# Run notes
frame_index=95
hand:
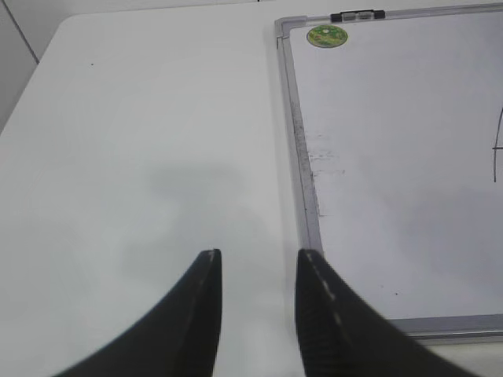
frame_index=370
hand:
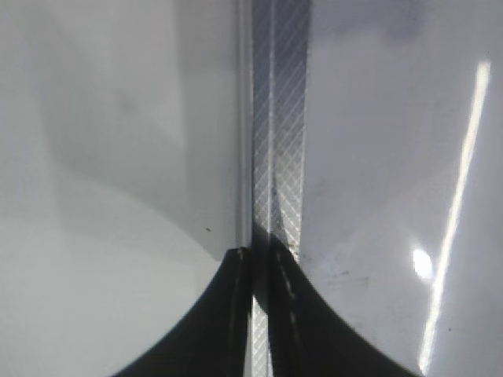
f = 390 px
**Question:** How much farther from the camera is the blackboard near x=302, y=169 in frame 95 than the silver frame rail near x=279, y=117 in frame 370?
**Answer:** 11.4 inches

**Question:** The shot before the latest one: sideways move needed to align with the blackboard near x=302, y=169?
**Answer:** 2.0 inches right

